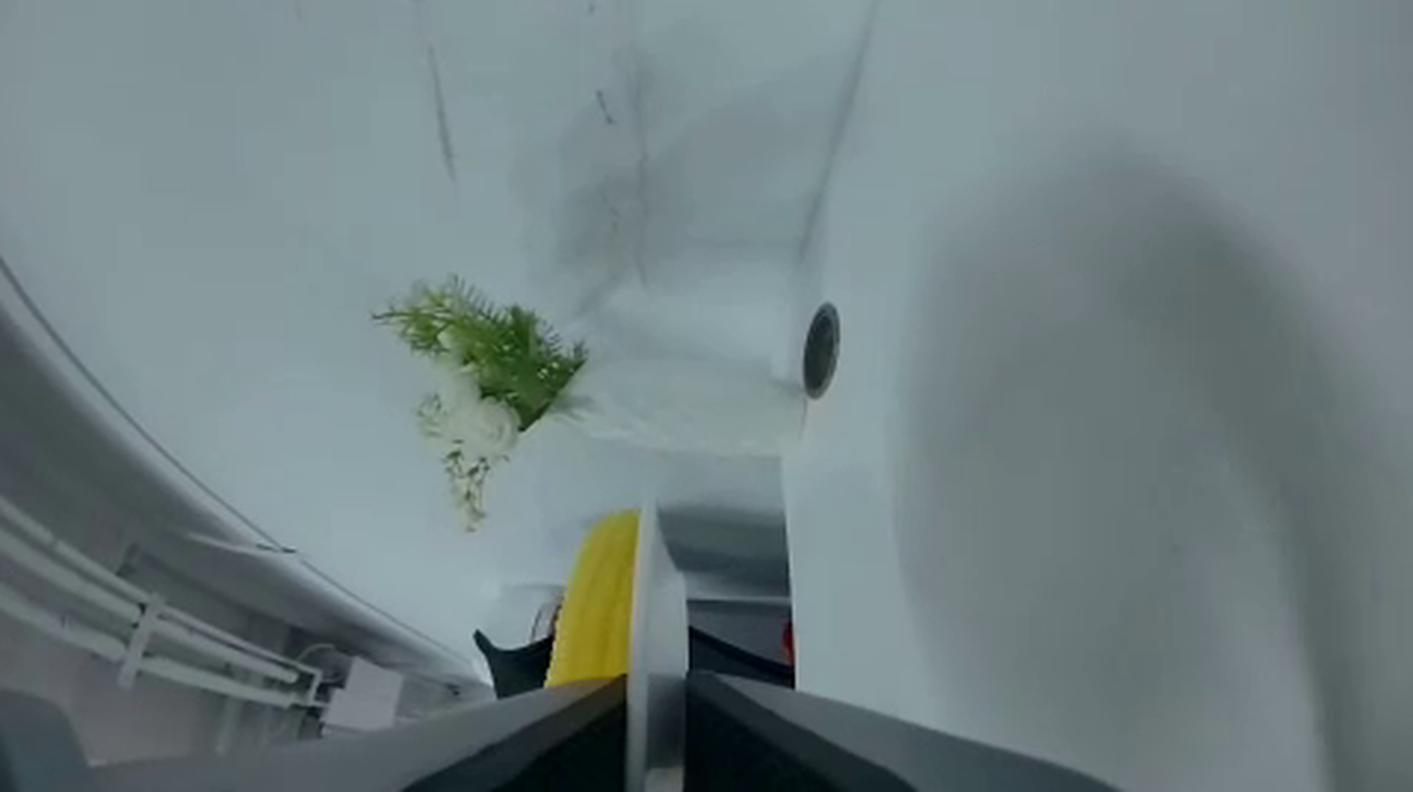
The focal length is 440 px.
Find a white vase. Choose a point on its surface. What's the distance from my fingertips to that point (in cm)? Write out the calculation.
Where the fingertips would meet: pixel (639, 666), depth ≈ 10.7 cm
White vase: pixel (634, 400), depth ≈ 32.8 cm
Ahead = object depth - fingertip depth = 32.8 - 10.7 = 22.1 cm
Right of the fingertips ≈ -1.8 cm
Down from the fingertips ≈ -9.5 cm
Total distance = sqrt(ahead^2 + right^2 + down^2) = sqrt(22.1^2 + (-1.8)^2 + (-9.5)^2) = 24.1 cm
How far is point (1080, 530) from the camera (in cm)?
9.6
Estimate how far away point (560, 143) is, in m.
0.311
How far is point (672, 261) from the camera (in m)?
0.393
